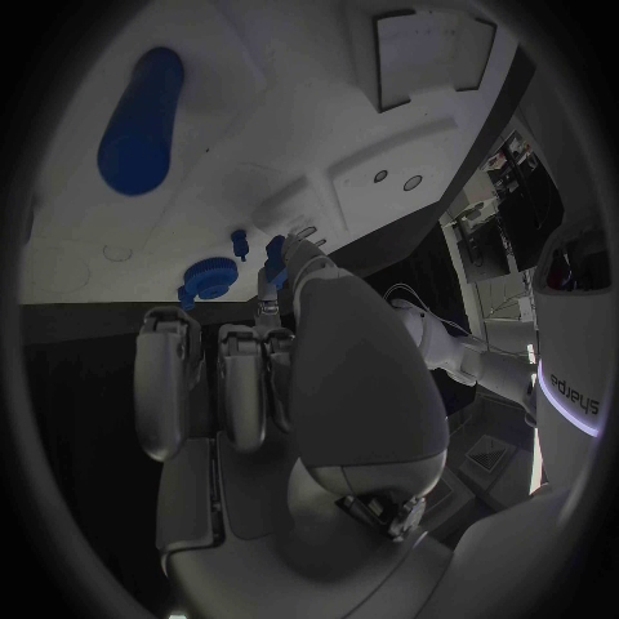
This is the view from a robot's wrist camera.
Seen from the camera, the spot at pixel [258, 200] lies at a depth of 117 millimeters.
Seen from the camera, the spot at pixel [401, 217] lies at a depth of 232 millimeters.
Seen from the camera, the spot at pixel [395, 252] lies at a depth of 460 millimeters.
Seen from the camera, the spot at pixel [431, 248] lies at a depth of 1190 millimeters.
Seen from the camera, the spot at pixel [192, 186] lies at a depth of 79 millimeters.
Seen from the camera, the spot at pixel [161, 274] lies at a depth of 134 millimeters.
